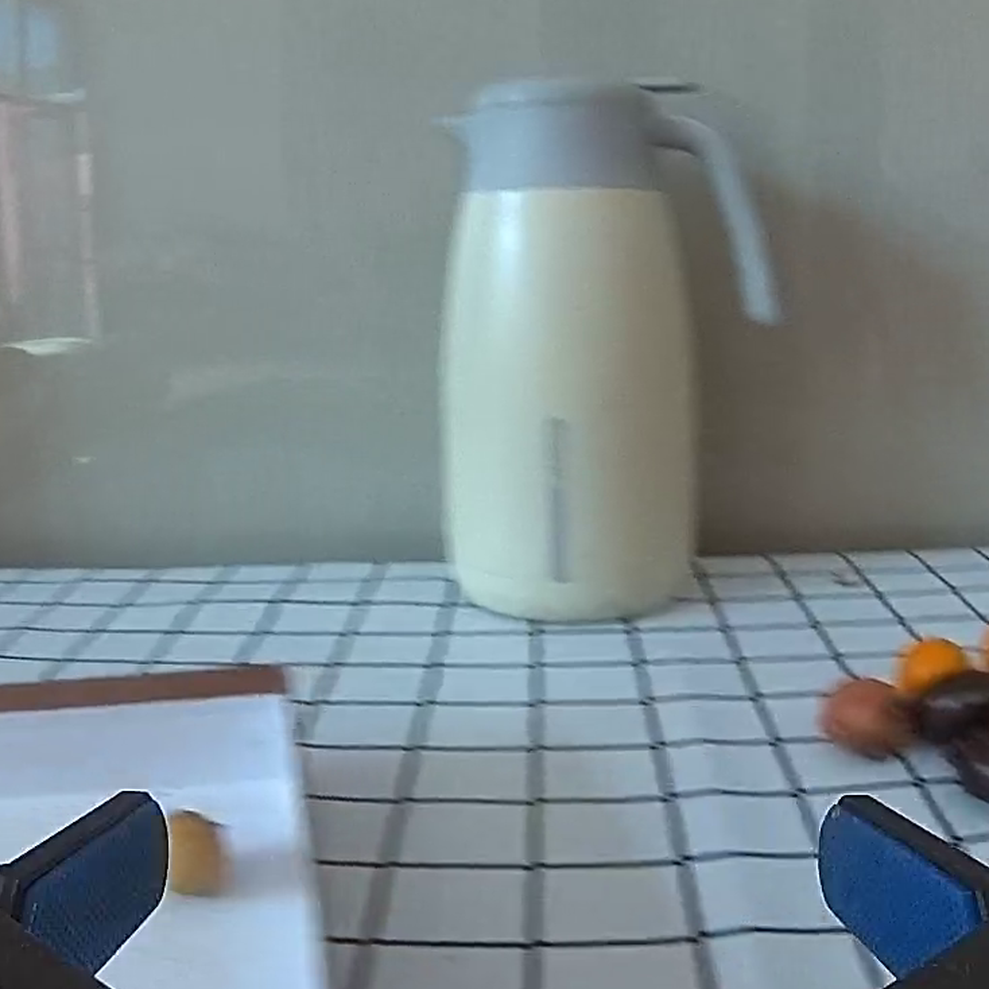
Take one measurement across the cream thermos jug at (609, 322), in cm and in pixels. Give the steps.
Real span ≈ 26.8 cm
Edges: (603, 618), (615, 82)
Span in pixels = sqrt((615 - 603)^2 + (618 - 82)^2) = 536 px
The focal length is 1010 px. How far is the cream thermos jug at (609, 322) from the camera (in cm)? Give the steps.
Depth = focal length * real span / span in pixels = 1010 * 26.8 / 536 = 50.5 cm
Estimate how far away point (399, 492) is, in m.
0.633
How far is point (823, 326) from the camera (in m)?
0.592
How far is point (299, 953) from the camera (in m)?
0.265
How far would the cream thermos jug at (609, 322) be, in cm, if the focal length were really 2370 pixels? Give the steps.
Depth = focal length * real span / span in pixels = 2370 * 26.8 / 536 = 118.5 cm
